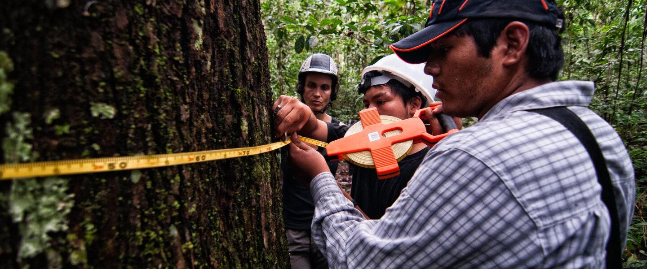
What's your best estimate of how long the black t-shirt @ (299, 194) is?
a. 1.1 meters
b. 0.6 meters
b.
How long is the white hard hat in reality?
a. 0.3 meters
b. 0.5 meters
a.
What's the z-distance of the white hard hat from the camera?
a. 4.2 meters
b. 1.4 meters
c. 2.9 meters
d. 2.0 meters
b.
